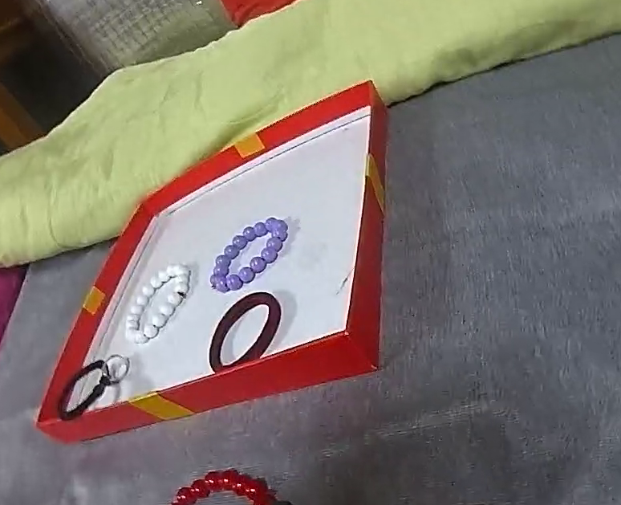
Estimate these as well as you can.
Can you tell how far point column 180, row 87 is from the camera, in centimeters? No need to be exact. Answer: Depth: 53 centimeters.
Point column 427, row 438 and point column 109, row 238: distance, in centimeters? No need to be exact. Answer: Just about 46 centimeters.
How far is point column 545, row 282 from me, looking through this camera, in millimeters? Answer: I'd say 204 millimeters.
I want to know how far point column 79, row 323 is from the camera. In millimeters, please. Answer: Estimated at 381 millimeters.
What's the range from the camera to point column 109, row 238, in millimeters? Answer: 533 millimeters.
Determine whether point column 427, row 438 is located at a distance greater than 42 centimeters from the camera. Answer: No.
